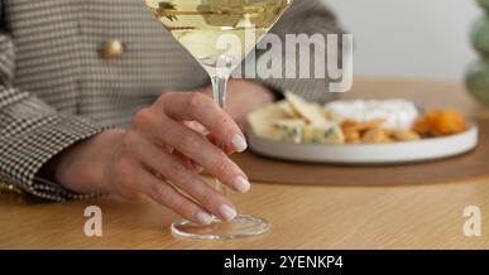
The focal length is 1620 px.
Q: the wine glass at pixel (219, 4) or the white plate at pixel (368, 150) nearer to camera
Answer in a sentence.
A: Between the wine glass at pixel (219, 4) and the white plate at pixel (368, 150), the lens is nearest to the wine glass.
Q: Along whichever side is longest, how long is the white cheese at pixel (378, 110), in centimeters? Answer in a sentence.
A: Measured end to end, the white cheese at pixel (378, 110) is approximately 8.8 centimeters.
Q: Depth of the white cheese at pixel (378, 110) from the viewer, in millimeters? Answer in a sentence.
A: In this image, the depth of the white cheese at pixel (378, 110) is roughly 1536 millimeters.
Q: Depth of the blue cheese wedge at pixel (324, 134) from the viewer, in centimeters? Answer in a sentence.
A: The blue cheese wedge at pixel (324, 134) is at a depth of 148.4 centimeters.
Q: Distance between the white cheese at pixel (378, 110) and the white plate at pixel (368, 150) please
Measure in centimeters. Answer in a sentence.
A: In the real scene, the white cheese at pixel (378, 110) and the white plate at pixel (368, 150) are separated by 8.3 centimeters, point to point.
